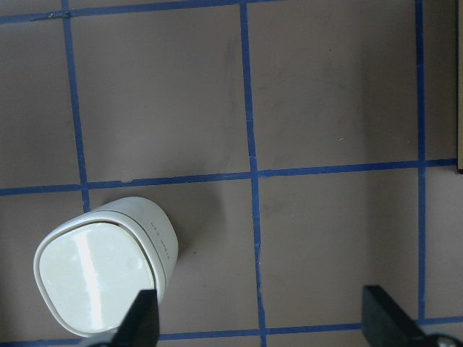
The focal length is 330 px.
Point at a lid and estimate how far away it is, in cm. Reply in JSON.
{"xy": [94, 267], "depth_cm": 35.2}
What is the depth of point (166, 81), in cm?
46.1
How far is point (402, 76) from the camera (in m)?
0.457
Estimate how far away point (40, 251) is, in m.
0.354
